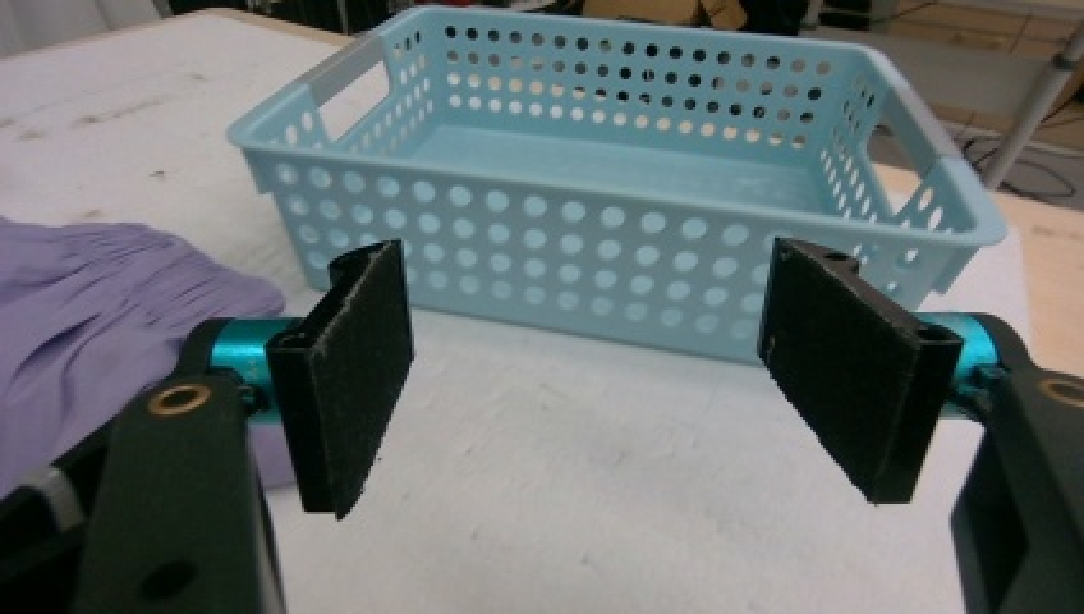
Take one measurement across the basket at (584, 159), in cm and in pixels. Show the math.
Actual size ~ 28.0 cm
Opposite edges: (242, 148), (1000, 222)
Size in the image = sqrt((1000 - 242)**2 + (222 - 148)**2) = 762 px
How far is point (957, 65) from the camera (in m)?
1.43
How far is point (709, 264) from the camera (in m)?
0.21
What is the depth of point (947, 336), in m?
0.07
